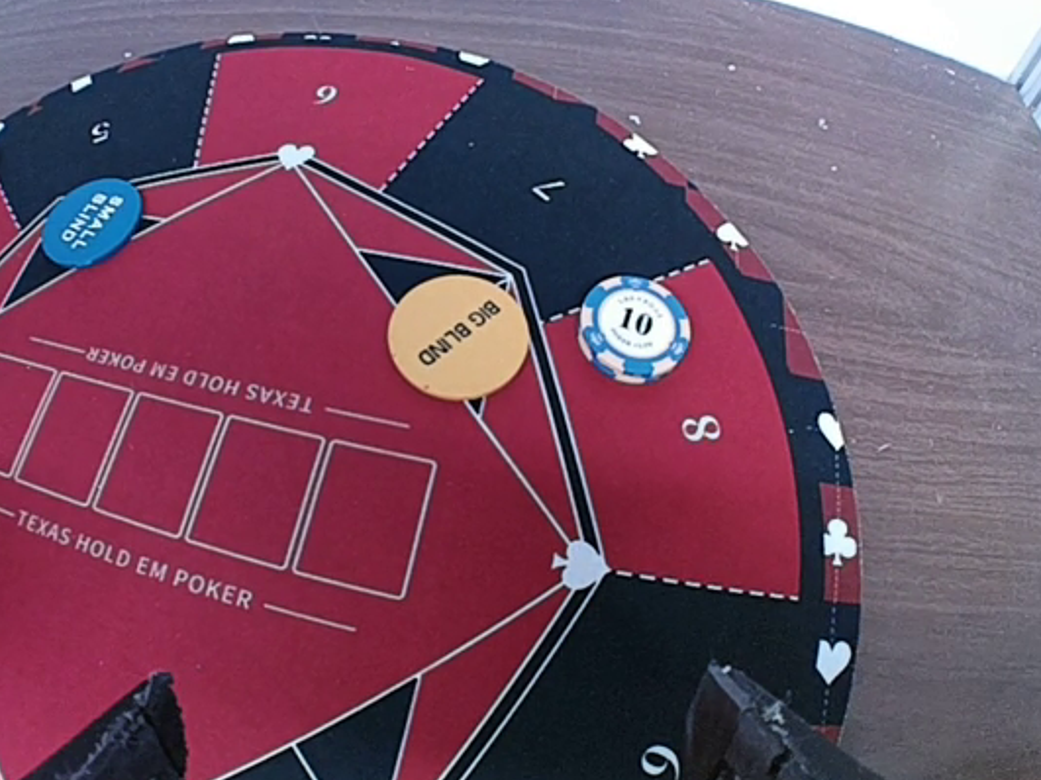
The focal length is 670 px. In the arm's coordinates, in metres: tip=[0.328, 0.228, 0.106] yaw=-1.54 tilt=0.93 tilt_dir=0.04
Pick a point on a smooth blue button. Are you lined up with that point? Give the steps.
Smooth blue button: pixel (97, 218)
Where the gripper would land if lowered vertically: (447, 716)
Error right in the picture ≈ -0.146 m
Error up in the picture ≈ 0.188 m
Picture right, in the arm's axes = (cos(yaw), sin(yaw)) = (cos(-1.54), sin(-1.54)) = (0.031, -1.000)
Picture up, in the arm's axes = (-sin(yaw), cos(yaw)) = (1.000, 0.031)
Move = error right × picture right + error up × picture up = -0.146 × (0.031, -1.000) + 0.188 × (1.000, 0.031) = (0.183, 0.152) m
New position = tip + move = (0.328, 0.228) + (0.183, 0.152) = (0.511, 0.380) m
Distance to move = √(0.183² + 0.152²) = 0.238 m
Lined up (within 0.02 m)? 0.238 ≥ 0.02, so no
